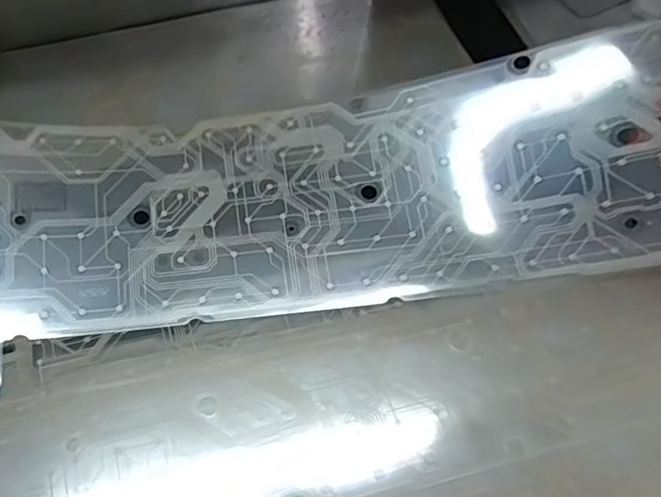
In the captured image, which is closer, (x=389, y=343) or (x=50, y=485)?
(x=50, y=485)

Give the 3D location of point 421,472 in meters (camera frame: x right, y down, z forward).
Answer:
(0.038, 0.098, 0.238)

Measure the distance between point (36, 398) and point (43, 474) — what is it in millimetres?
38

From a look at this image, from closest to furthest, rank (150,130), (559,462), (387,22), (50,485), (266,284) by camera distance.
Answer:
(50,485) < (559,462) < (266,284) < (150,130) < (387,22)

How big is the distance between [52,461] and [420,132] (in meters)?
0.253

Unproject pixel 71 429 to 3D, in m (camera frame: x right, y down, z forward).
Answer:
(-0.120, 0.083, 0.230)

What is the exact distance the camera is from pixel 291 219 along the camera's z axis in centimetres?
30.0

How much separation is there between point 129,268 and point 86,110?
0.184 m

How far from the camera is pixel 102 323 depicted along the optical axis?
0.262m

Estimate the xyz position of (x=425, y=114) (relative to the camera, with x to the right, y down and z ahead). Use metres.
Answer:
(0.049, -0.071, 0.323)

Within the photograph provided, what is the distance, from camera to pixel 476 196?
0.312m

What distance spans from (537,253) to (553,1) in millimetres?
316

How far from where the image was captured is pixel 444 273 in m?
0.298

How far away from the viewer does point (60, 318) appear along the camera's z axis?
0.848 feet

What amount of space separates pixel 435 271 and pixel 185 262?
5.14 inches

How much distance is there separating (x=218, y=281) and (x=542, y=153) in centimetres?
18.0

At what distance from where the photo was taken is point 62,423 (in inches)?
9.10

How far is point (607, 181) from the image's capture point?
0.308m

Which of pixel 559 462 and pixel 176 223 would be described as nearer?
pixel 559 462

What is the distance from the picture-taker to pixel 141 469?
22.4cm

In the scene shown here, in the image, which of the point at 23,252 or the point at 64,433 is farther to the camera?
the point at 23,252

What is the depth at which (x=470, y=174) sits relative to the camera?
1.030 feet

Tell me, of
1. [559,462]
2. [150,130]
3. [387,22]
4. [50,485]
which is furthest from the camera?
[387,22]
